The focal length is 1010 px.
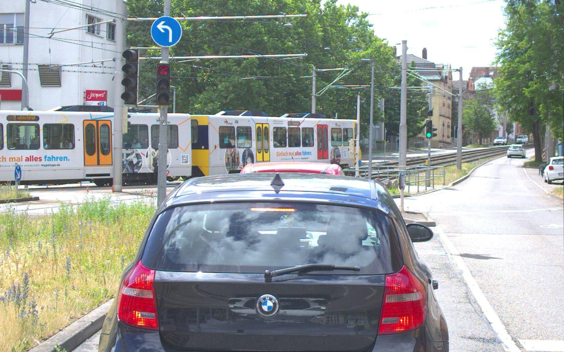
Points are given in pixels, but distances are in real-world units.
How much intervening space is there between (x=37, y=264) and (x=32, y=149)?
104 feet

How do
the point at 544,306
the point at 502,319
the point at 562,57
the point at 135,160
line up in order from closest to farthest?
the point at 502,319, the point at 544,306, the point at 562,57, the point at 135,160

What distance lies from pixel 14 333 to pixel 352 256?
347 centimetres

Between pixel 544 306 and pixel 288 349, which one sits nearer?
pixel 288 349

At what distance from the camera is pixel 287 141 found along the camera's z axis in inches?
2198

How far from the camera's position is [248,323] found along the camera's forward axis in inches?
172

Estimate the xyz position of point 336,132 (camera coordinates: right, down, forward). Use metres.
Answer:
(3.46, -2.42, 61.49)

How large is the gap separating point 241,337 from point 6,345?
3308mm

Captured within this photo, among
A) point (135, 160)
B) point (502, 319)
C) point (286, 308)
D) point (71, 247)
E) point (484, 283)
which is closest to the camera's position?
point (286, 308)

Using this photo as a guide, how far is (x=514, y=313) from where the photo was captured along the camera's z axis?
10141mm

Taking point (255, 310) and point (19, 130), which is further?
point (19, 130)

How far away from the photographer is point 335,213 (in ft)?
15.3

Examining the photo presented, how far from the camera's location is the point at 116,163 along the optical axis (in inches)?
1809

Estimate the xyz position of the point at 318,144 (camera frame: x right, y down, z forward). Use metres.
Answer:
(2.32, -1.68, 60.47)

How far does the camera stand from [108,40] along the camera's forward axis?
234 feet

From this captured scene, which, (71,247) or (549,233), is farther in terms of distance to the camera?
(549,233)

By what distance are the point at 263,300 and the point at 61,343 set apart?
3.67 m

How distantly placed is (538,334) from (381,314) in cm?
487

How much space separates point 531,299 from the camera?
36.5 ft

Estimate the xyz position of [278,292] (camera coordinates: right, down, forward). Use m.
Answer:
(-0.01, 0.52, 4.39)

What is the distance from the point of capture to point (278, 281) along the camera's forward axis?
4412 millimetres

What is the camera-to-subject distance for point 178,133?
5045 centimetres

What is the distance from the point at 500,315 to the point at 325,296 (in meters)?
6.14
